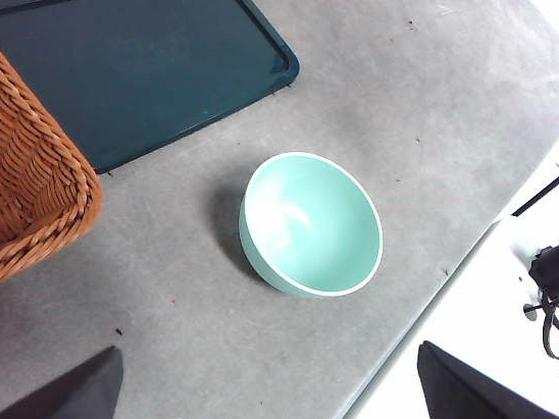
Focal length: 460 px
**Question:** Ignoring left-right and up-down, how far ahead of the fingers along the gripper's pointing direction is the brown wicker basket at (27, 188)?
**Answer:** Projected onto the approach axis, the distance from the fingertips to the brown wicker basket comes to 19.0 centimetres.

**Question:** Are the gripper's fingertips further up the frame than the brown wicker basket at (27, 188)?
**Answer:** No.

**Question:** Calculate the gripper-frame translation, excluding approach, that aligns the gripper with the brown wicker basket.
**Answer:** To line the gripper up with the brown wicker basket, it should move 15.9 centimetres to the left and 0.0 centimetres up.

